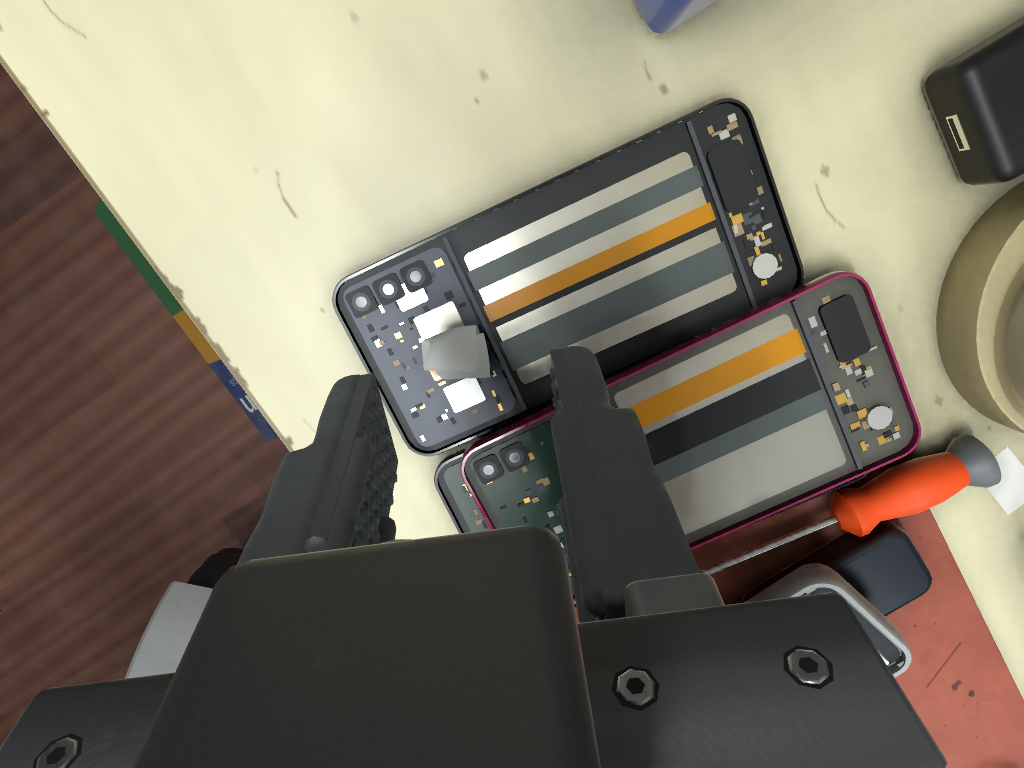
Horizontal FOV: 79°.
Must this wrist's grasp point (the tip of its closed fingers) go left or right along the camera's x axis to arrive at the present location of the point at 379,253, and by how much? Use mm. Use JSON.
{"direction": "left", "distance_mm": 38}

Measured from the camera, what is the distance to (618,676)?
65 mm

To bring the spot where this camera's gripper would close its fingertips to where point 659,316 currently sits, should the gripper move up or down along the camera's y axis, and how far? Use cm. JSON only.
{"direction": "up", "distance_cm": 3.1}

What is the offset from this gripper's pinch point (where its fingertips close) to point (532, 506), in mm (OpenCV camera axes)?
(18, 41, 80)

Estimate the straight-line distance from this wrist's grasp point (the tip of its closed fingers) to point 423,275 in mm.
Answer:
82

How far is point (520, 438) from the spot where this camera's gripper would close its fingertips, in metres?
0.077

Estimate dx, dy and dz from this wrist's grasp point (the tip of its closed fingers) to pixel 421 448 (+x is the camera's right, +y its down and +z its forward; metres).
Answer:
(-0.025, 0.019, 0.084)

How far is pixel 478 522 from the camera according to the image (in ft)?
0.811

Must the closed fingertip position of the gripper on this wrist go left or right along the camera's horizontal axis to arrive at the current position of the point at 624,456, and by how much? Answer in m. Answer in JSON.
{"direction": "right", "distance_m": 0.031}

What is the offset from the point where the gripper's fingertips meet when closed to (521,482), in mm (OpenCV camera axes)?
(14, 31, 78)

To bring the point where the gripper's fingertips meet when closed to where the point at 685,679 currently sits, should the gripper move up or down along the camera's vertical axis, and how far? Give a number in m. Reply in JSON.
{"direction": "down", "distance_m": 0.024}

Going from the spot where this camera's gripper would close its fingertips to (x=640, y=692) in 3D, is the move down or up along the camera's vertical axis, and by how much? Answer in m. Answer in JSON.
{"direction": "down", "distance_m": 0.025}

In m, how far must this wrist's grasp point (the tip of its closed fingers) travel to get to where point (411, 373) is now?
0.081

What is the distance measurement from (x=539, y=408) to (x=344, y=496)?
0.130 meters

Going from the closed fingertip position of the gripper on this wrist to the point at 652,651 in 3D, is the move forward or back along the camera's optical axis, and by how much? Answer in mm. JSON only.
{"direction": "back", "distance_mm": 91}

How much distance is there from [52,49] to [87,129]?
0.087 feet

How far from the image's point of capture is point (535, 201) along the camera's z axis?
22.0cm

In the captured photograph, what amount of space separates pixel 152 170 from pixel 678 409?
0.208 metres

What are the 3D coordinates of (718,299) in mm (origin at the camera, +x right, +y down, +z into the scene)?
(76, -31, 229)

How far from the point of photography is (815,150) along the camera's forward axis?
22.1 cm
